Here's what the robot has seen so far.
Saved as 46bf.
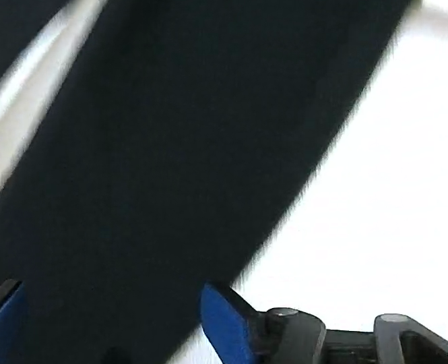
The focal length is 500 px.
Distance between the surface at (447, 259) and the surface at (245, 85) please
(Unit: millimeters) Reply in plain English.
Just about 105 millimeters.
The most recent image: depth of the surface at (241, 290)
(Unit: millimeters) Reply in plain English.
Somewhere near 177 millimeters.
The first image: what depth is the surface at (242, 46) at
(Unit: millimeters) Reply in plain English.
211 millimeters.
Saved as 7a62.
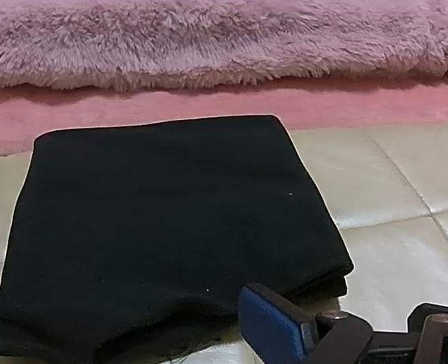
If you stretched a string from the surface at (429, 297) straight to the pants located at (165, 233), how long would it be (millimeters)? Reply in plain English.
Roughly 216 millimeters in a straight line.
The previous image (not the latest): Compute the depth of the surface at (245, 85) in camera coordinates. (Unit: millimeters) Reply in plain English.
I'd estimate 204 millimeters.
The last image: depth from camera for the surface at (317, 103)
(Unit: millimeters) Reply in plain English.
Its depth is about 580 millimeters.
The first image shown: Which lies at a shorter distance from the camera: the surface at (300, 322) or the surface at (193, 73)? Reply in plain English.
Should be the surface at (300, 322).
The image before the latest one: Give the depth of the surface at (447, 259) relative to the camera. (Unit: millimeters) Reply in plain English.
151 millimeters.
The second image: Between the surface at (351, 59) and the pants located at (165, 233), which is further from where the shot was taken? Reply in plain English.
It would be the surface at (351, 59).
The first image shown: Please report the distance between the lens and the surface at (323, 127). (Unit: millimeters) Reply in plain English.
About 184 millimeters from the camera.
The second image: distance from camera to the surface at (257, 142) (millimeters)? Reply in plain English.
It's about 450 millimeters away.
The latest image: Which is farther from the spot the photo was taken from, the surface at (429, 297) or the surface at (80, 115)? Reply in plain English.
The surface at (80, 115) is more distant.
